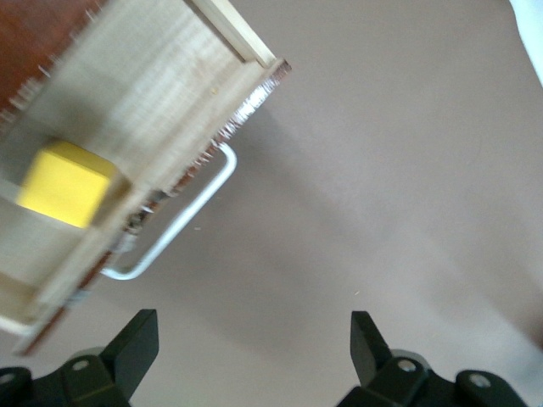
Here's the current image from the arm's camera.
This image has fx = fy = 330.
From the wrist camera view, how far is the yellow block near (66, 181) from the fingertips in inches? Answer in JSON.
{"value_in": 8.4}
